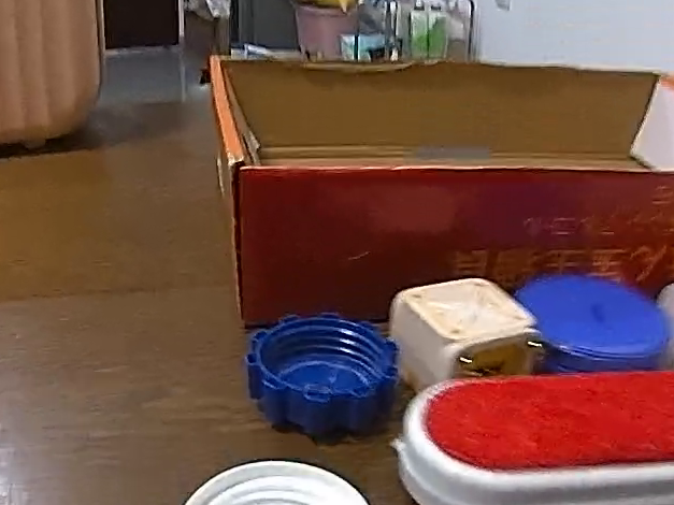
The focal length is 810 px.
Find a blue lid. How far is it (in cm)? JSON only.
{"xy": [321, 369], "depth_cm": 29.2}
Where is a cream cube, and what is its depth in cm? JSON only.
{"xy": [461, 320], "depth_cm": 28.3}
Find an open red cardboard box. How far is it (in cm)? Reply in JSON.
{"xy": [531, 218], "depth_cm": 32.6}
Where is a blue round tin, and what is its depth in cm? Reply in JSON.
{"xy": [592, 322], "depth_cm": 29.2}
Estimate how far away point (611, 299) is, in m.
0.307
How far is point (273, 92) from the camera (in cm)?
51.7
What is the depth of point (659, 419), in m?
0.235
